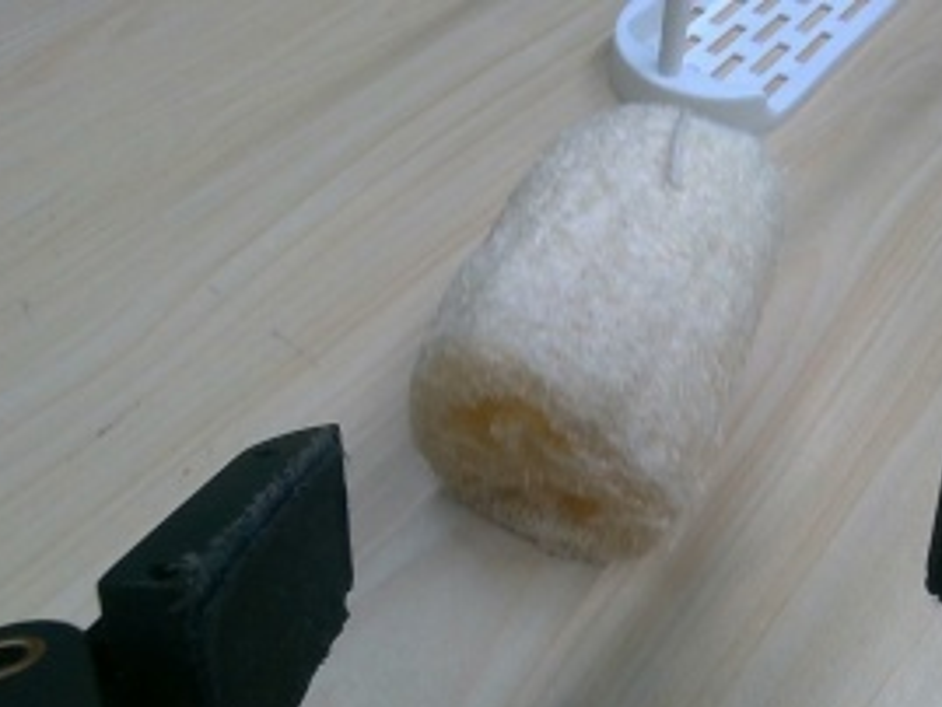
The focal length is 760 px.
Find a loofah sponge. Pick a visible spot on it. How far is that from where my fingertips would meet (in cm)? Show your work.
Where the fingertips would meet: pixel (639, 470), depth ≈ 11.4 cm
Loofah sponge: pixel (604, 334), depth ≈ 13.3 cm
Ahead = object depth - fingertip depth = 13.3 - 11.4 = 1.9 cm
Right of the fingertips ≈ -0.4 cm
Down from the fingertips ≈ -2.3 cm
Distance = √(ahead² + right² + down²) = √(1.9² + (-0.4)² + (-2.3)²) = 3.0 cm
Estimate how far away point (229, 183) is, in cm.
23.6
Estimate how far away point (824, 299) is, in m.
0.21
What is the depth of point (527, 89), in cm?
26.0
